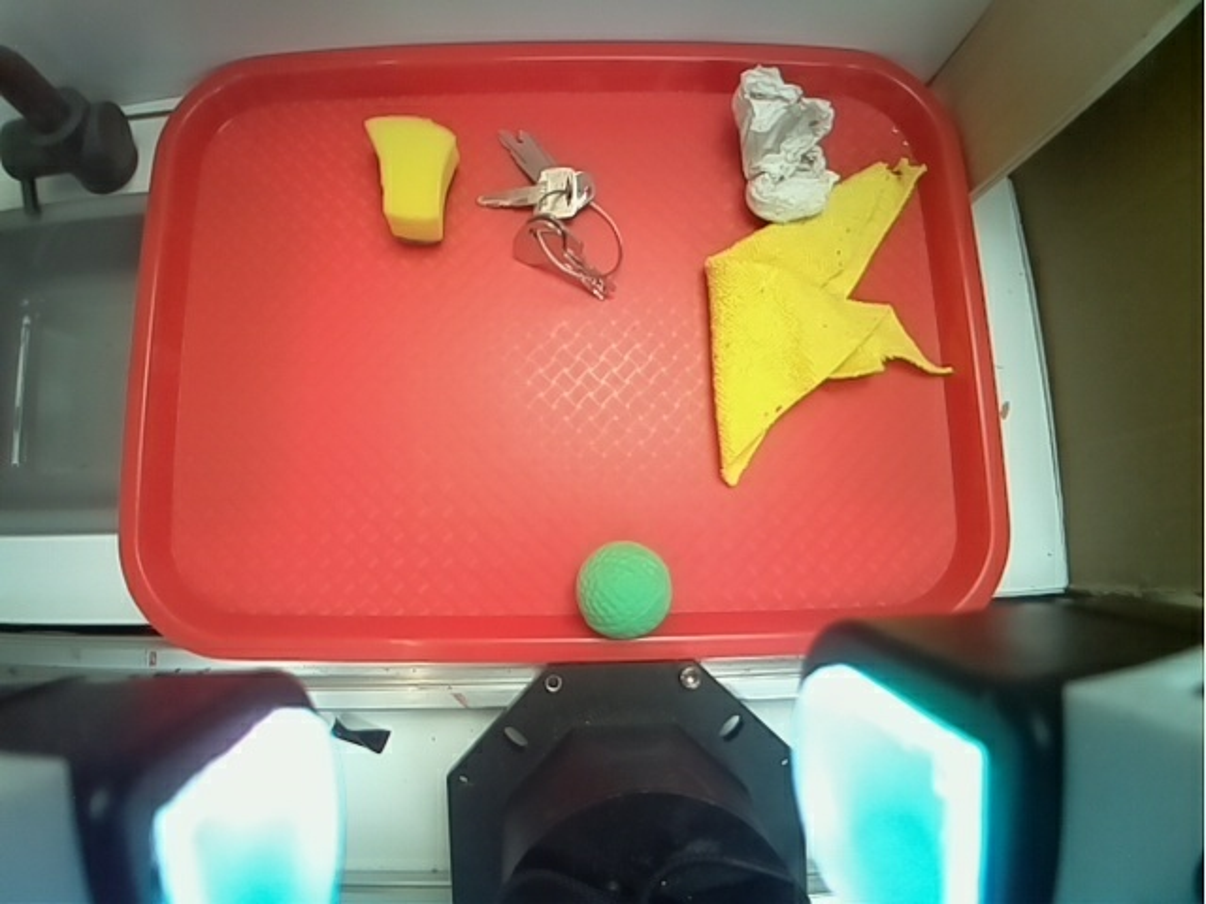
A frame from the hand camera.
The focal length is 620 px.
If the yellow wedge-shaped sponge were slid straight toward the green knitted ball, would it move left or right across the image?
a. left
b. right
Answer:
b
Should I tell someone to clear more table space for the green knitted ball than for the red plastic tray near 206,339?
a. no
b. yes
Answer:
a
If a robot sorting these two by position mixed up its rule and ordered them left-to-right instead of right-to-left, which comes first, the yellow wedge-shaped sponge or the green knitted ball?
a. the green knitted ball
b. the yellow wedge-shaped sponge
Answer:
b
